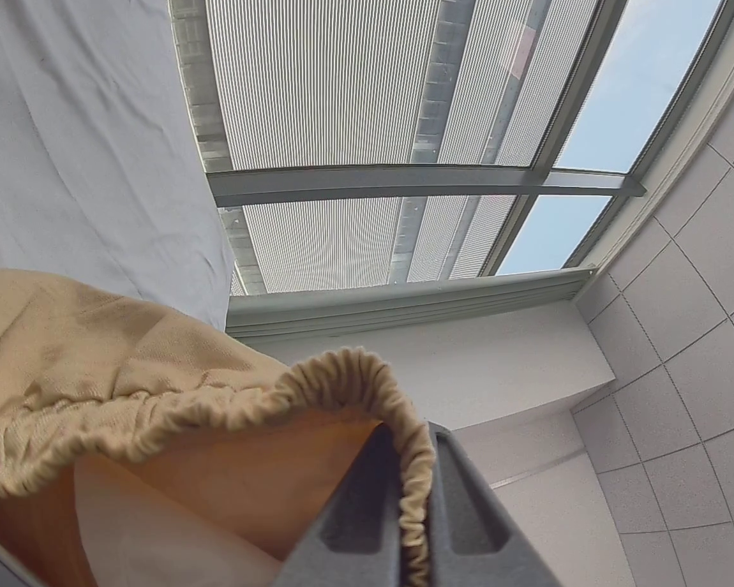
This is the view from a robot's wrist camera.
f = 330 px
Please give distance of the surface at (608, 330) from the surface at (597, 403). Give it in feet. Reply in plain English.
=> Close to 2.1 feet.
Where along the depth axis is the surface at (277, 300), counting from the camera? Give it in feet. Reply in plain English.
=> It's roughly 6.2 feet from the lens.
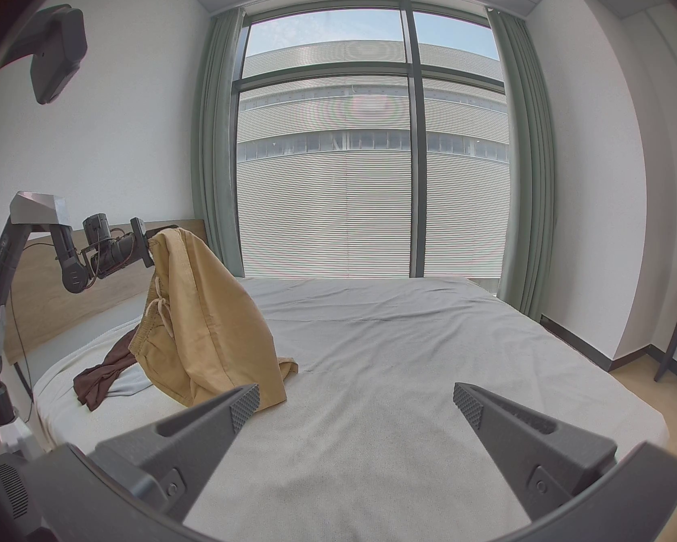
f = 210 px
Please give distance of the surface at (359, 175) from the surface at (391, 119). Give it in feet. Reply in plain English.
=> Close to 1.7 feet.
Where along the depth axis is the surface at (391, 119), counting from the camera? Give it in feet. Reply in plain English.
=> It's roughly 4.5 feet from the lens.
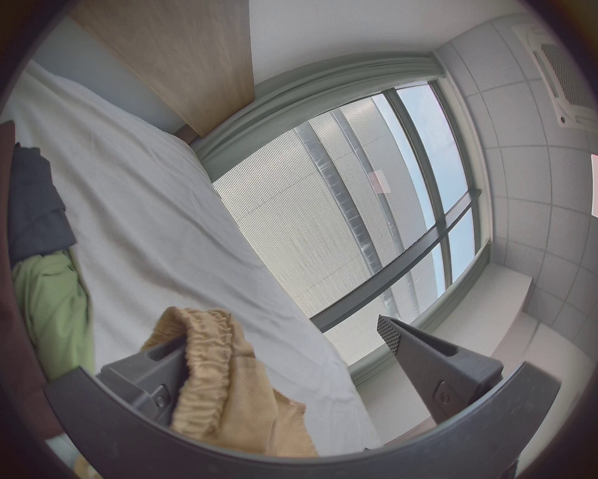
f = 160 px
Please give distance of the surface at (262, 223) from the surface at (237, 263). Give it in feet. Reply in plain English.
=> Close to 1.7 feet.
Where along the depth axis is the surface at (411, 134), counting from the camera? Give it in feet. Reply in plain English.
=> It's roughly 3.6 feet from the lens.
